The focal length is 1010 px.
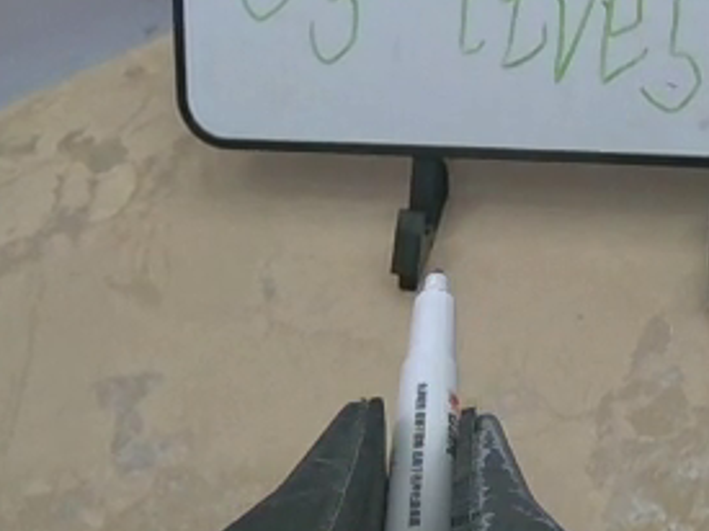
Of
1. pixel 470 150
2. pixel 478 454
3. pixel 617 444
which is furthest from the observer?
pixel 470 150

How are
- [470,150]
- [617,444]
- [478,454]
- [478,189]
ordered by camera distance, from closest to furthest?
1. [478,454]
2. [617,444]
3. [470,150]
4. [478,189]

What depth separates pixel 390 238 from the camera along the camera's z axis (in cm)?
51.4

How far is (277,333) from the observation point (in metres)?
0.488

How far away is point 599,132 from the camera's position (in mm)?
458

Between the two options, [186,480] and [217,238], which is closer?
[186,480]

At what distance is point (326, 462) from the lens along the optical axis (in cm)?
10.9

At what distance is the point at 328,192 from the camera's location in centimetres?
54.3

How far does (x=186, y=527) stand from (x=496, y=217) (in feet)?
0.693

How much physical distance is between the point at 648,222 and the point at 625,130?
0.198ft

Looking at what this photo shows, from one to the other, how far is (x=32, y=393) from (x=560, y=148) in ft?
0.894

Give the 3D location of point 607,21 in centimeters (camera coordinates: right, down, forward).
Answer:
(11.6, -11.2, 45.2)

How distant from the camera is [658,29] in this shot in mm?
447

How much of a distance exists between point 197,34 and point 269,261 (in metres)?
0.116

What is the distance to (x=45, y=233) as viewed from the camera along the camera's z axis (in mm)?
560

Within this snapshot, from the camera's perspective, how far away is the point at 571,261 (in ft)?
1.587

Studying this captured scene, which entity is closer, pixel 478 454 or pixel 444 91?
pixel 478 454

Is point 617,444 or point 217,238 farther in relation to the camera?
point 217,238

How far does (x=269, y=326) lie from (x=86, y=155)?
0.178m

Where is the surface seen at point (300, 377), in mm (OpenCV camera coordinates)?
(-24, 51, 468)

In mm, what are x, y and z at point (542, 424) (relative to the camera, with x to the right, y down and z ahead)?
(82, 69, 429)

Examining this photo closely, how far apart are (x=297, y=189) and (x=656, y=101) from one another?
0.198 metres

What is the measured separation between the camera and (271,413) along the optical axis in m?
0.458
